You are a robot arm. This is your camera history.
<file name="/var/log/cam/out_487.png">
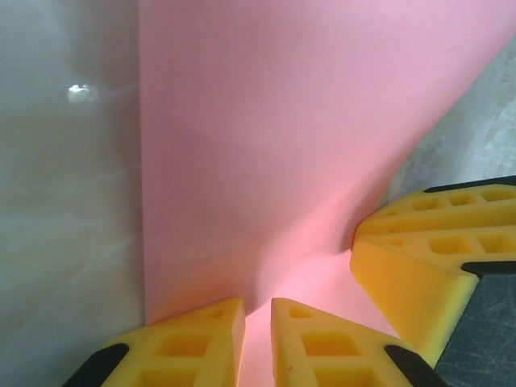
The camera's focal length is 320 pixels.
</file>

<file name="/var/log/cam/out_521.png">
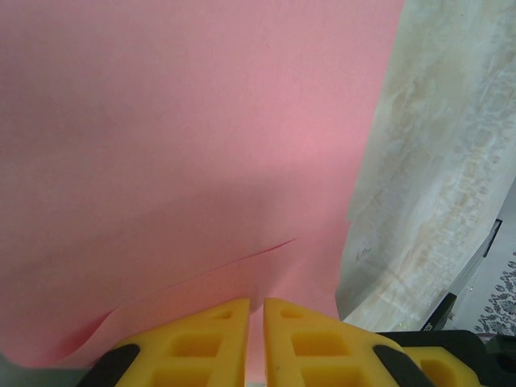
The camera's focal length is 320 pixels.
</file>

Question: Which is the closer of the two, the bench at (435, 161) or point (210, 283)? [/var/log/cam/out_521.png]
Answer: Point (210, 283).

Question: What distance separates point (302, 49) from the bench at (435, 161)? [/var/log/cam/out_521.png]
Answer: Just about 13.1 centimetres.

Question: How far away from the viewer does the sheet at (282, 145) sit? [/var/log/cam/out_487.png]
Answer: I'd estimate 8.6 centimetres.

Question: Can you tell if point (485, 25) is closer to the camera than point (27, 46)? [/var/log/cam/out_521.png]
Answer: no

